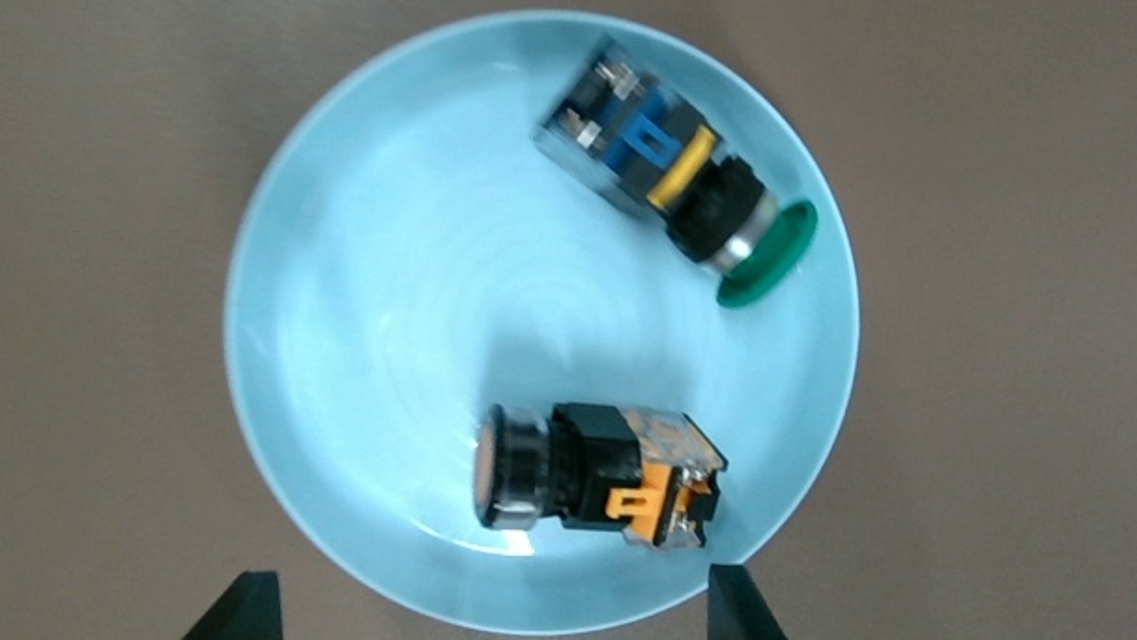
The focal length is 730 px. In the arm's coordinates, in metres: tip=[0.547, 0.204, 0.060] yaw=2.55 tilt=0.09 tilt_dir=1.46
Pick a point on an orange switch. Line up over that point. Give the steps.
Orange switch: pixel (586, 466)
Spot straight below the gripper: (500, 519)
Error right in the image ≈ 0.024 m
Error up in the image ≈ 0.013 m
Image right, in the arm's axes = (cos(yaw), sin(yaw)) = (cos(2.55), sin(2.55)) = (-0.830, 0.558)
Image up, in the arm's axes = (-sin(yaw), cos(yaw)) = (-0.558, -0.830)
Move = error right · image right + error up · image up = 0.024 · (-0.830, 0.558) + 0.013 · (-0.558, -0.830) = (-0.027, 0.003) m
Target = tip + move = (0.547, 0.204) + (-0.027, 0.003) = (0.520, 0.207) m
Length of the move = √((-0.027)² + 0.003²) = 0.027 m
Lined up already (within 0.02 m)? 0.027 ≥ 0.02, so no
